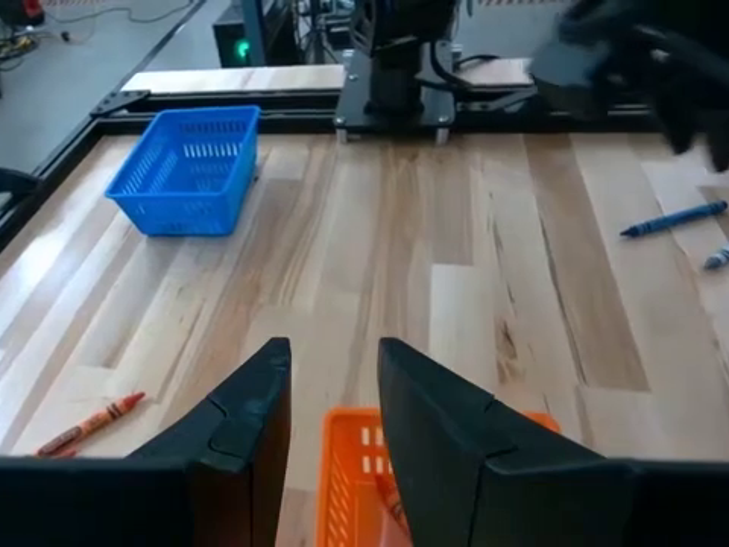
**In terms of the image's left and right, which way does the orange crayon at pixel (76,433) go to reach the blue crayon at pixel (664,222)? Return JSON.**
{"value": "right"}

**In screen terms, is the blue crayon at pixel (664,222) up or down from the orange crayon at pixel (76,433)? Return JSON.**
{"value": "up"}

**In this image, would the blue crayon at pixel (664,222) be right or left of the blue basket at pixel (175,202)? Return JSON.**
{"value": "right"}

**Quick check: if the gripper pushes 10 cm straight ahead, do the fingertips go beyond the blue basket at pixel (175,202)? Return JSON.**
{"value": false}

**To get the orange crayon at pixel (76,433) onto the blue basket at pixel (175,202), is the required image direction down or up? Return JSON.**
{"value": "up"}

